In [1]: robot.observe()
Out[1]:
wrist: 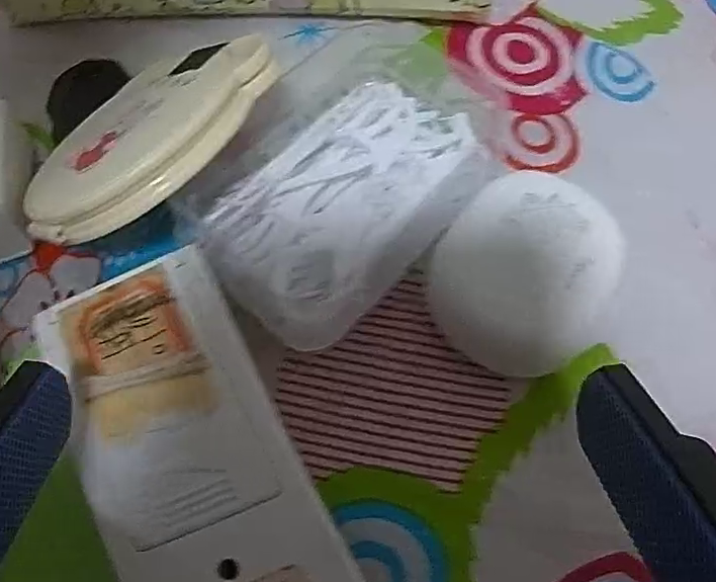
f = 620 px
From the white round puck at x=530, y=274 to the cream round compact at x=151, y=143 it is 0.10 m.
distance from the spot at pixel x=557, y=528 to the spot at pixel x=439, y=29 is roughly 0.17 m
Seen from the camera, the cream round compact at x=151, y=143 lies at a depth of 0.14 m.
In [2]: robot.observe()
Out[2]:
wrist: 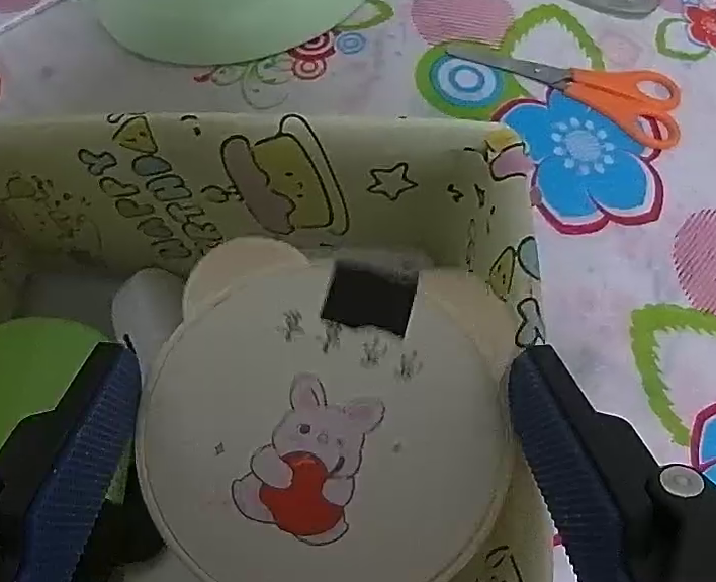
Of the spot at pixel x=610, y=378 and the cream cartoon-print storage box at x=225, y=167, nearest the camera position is the cream cartoon-print storage box at x=225, y=167.
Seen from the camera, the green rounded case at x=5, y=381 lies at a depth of 0.19 m.
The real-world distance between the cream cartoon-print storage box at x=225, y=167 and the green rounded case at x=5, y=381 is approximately 0.11 m.
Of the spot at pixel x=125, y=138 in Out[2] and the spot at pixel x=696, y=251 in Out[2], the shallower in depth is the spot at pixel x=125, y=138 in Out[2].
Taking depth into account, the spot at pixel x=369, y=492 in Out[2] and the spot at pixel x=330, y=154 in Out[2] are 0.09 m apart.
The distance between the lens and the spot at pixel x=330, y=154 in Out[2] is 0.16 m.
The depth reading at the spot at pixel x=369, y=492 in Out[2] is 0.12 m.
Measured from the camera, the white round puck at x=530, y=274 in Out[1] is 0.15 m away.
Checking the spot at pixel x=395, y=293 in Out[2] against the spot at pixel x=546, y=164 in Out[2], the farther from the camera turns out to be the spot at pixel x=546, y=164 in Out[2].
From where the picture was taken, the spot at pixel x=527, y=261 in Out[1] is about 0.15 m away.
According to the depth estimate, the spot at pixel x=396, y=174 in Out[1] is 0.16 m from the camera.
